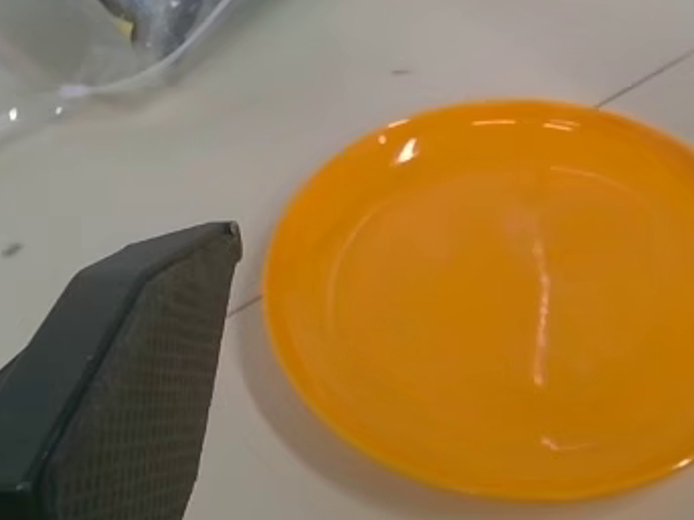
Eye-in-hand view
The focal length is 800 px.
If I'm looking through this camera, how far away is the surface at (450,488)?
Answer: approximately 25.2 cm
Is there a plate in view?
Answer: yes
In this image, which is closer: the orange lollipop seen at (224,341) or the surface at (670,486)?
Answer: I don't see an orange lollipop.
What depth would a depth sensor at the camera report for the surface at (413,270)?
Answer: approximately 32.6 cm
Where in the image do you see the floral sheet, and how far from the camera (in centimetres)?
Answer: The camera can't see the floral sheet from here.
